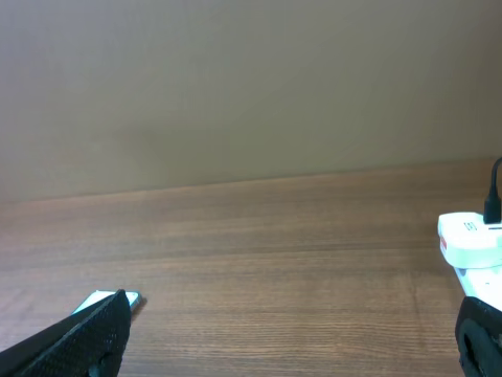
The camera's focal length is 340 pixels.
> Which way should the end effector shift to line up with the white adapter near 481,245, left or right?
right
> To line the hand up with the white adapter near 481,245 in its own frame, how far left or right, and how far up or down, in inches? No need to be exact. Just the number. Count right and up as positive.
[7, -4]
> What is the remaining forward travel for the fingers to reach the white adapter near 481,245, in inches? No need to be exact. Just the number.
7
